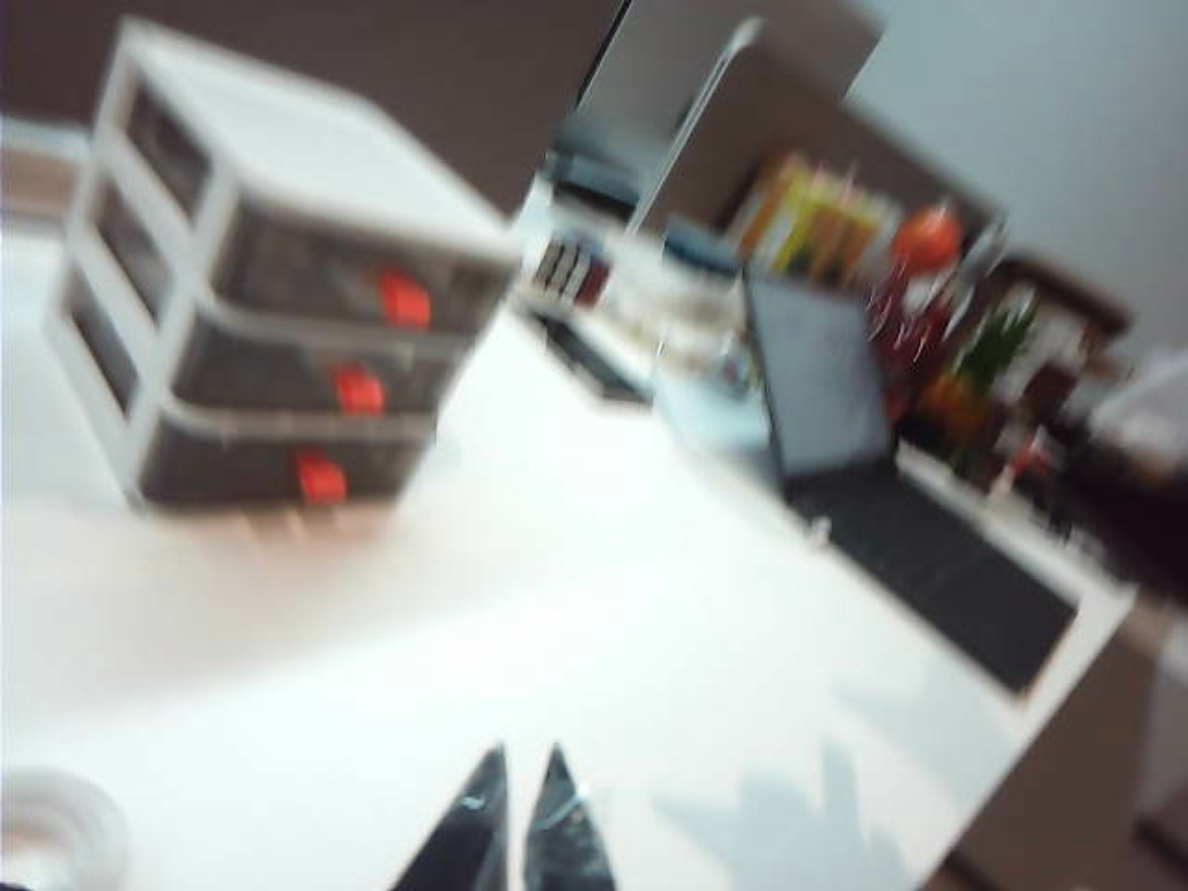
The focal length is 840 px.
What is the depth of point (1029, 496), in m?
1.17
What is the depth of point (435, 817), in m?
0.30
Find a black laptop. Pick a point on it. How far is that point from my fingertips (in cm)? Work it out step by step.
Where the fingertips would meet: pixel (527, 785), depth: about 9.5 cm
Black laptop: pixel (995, 611), depth: about 74.9 cm
Forward = object depth - fingertip depth = 74.9 - 9.5 = 65.4 cm
Right of the fingertips: about 35.1 cm
Down from the fingertips: about 10.7 cm
Total distance = sqrt(forward^2 + right^2 + down^2) = sqrt(65.4^2 + 35.1^2 + 10.7^2) = 75.0 cm
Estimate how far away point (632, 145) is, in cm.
145.2
